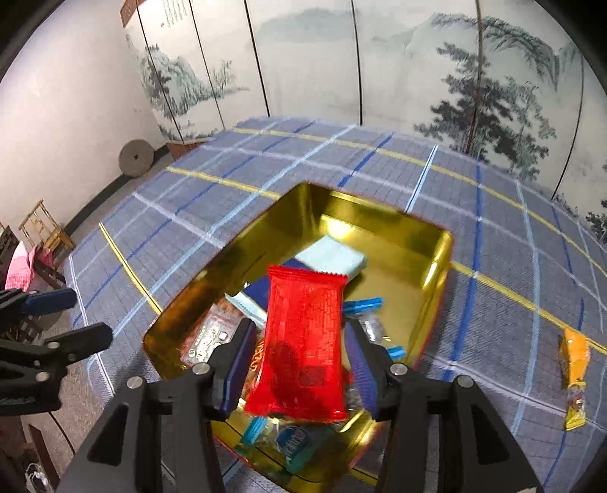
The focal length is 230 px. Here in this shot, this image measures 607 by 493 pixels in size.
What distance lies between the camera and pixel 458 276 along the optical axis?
20.4 cm

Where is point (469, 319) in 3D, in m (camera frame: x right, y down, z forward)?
(0.162, 0.054, 0.173)

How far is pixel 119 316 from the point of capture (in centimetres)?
22.4

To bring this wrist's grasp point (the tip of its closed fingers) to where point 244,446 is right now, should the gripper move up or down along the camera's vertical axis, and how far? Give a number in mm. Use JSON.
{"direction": "down", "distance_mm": 89}

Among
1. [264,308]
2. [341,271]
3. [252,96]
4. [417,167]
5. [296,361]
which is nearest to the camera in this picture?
[296,361]

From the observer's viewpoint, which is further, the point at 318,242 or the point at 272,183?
the point at 272,183

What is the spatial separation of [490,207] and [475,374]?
26.6 centimetres

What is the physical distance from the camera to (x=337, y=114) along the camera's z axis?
36.42 inches

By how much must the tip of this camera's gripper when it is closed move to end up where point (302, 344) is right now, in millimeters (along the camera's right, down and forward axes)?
(1, 15, 12)

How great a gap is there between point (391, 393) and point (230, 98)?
1547mm

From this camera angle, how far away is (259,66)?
0.85m

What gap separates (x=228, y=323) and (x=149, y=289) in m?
0.16

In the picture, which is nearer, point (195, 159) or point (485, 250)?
point (485, 250)

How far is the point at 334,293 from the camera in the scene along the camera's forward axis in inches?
6.67

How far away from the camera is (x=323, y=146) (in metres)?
0.42

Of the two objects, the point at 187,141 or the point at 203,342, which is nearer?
the point at 203,342

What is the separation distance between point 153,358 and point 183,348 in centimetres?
3.4

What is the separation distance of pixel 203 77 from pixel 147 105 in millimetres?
1623

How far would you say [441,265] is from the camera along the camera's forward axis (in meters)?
0.19

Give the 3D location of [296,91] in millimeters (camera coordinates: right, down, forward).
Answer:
(-10, -823, 901)

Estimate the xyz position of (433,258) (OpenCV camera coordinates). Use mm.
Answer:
(136, -4, 209)

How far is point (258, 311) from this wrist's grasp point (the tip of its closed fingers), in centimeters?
5.1

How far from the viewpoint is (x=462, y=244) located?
229 mm

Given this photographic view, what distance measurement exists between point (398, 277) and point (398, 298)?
24mm

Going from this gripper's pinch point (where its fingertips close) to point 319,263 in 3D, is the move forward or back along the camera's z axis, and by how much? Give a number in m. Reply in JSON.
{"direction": "forward", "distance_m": 0.081}

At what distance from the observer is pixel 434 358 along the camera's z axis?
0.522 feet

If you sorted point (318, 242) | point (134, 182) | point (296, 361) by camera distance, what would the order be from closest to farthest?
point (296, 361), point (318, 242), point (134, 182)
